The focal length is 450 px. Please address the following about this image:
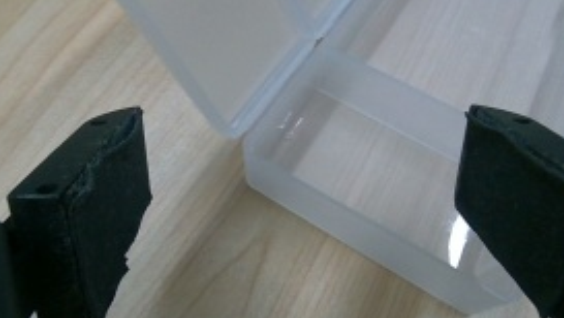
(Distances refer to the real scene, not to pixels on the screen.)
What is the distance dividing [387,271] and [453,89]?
0.224ft

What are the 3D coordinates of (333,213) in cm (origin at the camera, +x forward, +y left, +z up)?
(12.4, -1.4, -1.5)

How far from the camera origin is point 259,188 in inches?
5.03

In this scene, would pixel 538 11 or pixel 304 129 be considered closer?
pixel 304 129

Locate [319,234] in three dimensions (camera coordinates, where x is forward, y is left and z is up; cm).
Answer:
(12.2, -1.0, -2.0)

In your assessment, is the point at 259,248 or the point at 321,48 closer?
the point at 259,248

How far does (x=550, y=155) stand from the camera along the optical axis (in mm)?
76

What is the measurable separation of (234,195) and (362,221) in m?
0.036

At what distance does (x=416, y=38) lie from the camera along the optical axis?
16.1 cm

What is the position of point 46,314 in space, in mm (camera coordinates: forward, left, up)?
(70, 37, -24)

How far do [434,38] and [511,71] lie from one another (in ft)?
0.093

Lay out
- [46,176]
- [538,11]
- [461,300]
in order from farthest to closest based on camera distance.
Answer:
[538,11]
[461,300]
[46,176]

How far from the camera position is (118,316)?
0.357 ft

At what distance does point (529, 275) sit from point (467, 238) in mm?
45

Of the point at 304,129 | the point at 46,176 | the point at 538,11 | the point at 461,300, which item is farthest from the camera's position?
the point at 538,11

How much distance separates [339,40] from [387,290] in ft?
0.284

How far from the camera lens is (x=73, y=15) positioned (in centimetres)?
15.5

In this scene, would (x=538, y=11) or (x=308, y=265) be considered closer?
(x=308, y=265)

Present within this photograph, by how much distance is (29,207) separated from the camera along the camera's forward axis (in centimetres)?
6.4

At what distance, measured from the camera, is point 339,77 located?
149mm

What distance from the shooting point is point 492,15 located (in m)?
0.170

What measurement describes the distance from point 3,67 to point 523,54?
0.178 m

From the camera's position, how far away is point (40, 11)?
0.506 ft
